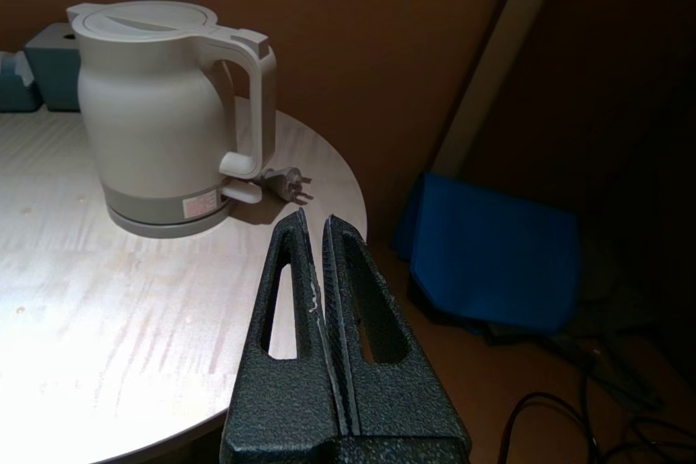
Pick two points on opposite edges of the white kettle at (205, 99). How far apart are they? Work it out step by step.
Actual size ≈ 16.8 cm
Endpoints: (87, 132), (275, 81)
Apparent size = √((275 − 87)² + (132 − 81)²) = 195 px
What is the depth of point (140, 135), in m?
0.351
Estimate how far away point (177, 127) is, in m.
0.350
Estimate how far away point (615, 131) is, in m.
0.710
